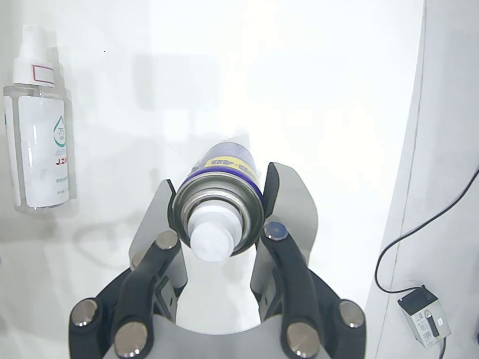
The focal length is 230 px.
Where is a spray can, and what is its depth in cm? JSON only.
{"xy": [218, 216], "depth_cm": 8.4}
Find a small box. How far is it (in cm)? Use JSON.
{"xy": [423, 310], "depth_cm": 87.3}
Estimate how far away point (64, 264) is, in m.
0.227
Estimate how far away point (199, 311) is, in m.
0.242
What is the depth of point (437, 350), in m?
1.007
